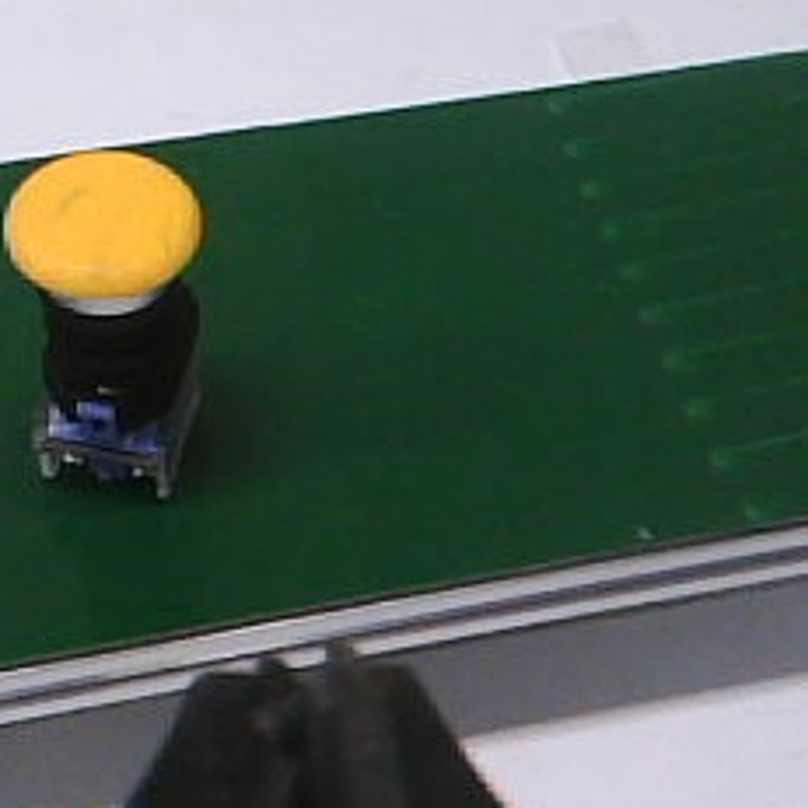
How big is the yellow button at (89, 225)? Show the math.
True span: about 3.7 cm
Opposite edges: (5, 225), (201, 225)
Span in the image = 201 - 5 = 196 px
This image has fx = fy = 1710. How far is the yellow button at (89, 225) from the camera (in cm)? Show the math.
Distance = focal length * true span / span in the image = 1710 * 3.7 / 196 = 32.3 cm
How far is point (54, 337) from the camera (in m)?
0.34
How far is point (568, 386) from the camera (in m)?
0.40
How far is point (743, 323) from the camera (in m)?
0.41
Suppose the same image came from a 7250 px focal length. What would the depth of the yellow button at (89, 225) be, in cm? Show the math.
Distance = focal length * true span / span in the image = 7250 * 3.7 / 196 = 136.9 cm
